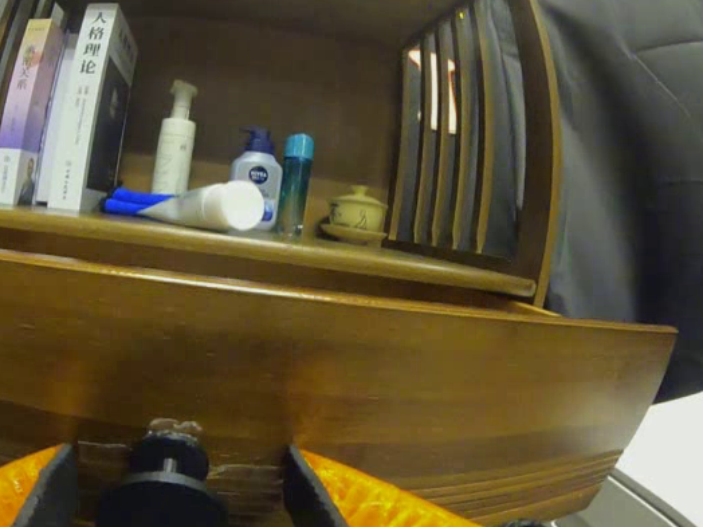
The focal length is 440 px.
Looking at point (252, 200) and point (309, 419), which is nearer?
point (309, 419)

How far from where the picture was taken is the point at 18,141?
1.030ft

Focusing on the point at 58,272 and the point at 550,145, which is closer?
the point at 58,272

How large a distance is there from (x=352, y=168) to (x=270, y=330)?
55.4 cm

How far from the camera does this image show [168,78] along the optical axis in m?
0.55

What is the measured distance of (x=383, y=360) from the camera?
0.14m

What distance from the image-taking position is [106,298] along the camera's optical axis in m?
0.11

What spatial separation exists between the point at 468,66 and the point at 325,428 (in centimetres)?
50.1

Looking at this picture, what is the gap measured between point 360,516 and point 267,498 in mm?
55

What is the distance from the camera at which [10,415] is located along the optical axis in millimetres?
105

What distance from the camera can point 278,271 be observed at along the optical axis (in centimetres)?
30.4

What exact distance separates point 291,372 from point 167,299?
0.153 feet

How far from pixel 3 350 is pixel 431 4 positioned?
63.1cm

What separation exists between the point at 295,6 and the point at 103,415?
0.63 meters

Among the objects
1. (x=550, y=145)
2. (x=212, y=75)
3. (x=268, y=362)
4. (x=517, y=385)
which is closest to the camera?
(x=268, y=362)

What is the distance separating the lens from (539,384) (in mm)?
169

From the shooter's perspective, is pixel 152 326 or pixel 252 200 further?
pixel 252 200

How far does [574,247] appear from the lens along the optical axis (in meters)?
1.14

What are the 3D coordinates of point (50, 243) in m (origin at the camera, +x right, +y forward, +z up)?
(-0.204, 0.250, 0.018)

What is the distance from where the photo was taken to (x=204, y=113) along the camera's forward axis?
57.5cm

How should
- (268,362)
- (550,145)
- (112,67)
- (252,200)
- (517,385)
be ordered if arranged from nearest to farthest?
(268,362) → (517,385) → (252,200) → (550,145) → (112,67)

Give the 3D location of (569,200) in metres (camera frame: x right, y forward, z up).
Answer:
(0.659, 1.167, 0.206)

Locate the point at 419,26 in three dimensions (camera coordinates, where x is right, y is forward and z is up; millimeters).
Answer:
(135, 567, 395)
